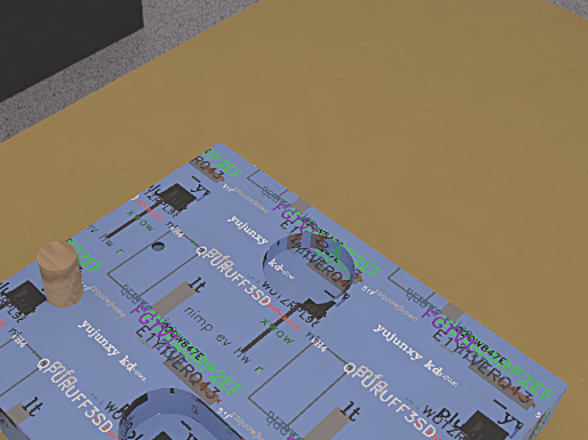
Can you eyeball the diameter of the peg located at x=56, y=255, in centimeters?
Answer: 1.7
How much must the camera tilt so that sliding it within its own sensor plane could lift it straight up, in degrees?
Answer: 47
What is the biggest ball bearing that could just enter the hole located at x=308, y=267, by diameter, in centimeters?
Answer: 4.5
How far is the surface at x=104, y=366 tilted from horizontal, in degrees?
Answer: 0
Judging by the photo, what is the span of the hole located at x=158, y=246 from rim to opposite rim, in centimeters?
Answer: 0.6
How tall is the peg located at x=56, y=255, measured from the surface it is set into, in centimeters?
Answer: 2.7
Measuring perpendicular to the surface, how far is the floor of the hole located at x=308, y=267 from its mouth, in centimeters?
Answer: 1.1
